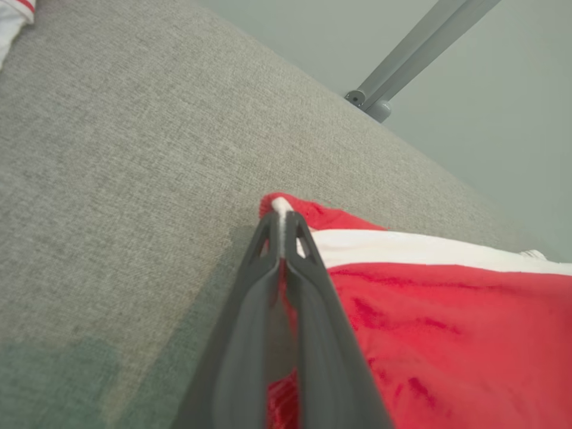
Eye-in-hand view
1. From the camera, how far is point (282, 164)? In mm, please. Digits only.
165
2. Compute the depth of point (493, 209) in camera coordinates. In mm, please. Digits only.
306
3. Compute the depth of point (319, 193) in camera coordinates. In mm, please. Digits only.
169
